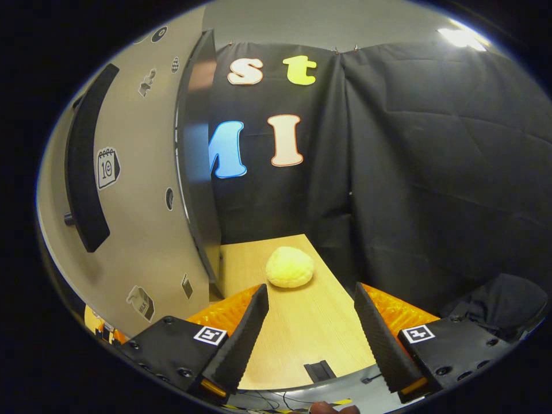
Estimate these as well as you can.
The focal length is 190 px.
Depth to the point at (394, 117), please. I need it in mm.

564 mm.

Depth to the point at (163, 153), please. I need it in mm.

263 mm.

Depth to the point at (156, 251), please. I need it in mm.

223 mm.

Depth to the point at (190, 252), please. I need it in mm.

356 mm.

Depth to the point at (253, 276), please. I need it in mm.

617 mm.

Depth to the point at (401, 288), please. I need it in mm.

618 mm.

How far off is the point at (187, 125) from whoever took this picture? I need it in mm.

329 mm.

